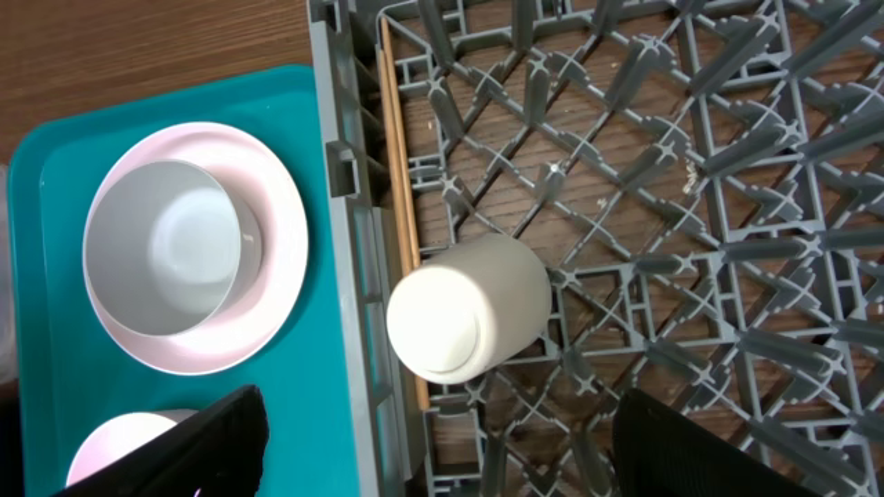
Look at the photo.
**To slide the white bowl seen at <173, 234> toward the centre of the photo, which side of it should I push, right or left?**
left

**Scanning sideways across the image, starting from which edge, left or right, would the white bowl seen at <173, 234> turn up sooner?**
left

